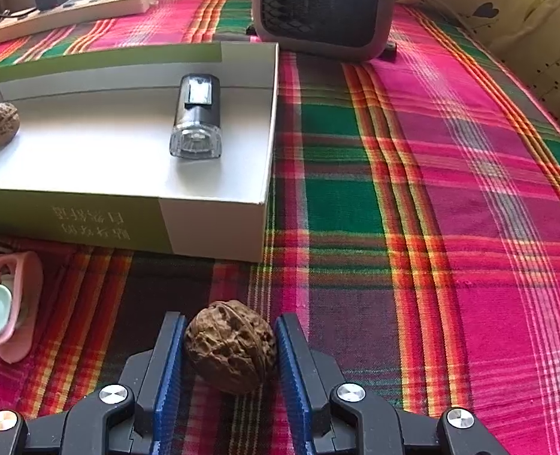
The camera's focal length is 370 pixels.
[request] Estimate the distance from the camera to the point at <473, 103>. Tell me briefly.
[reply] Estimated at 0.263 meters.
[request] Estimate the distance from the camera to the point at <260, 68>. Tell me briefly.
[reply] Estimated at 0.229 meters.
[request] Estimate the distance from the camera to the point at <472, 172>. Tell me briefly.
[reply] Estimated at 0.203 meters.
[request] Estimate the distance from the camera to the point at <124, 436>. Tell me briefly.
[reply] Estimated at 0.065 meters.
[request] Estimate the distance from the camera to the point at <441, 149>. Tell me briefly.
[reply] Estimated at 0.215 meters.
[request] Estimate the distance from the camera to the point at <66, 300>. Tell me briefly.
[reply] Estimated at 0.134 meters.
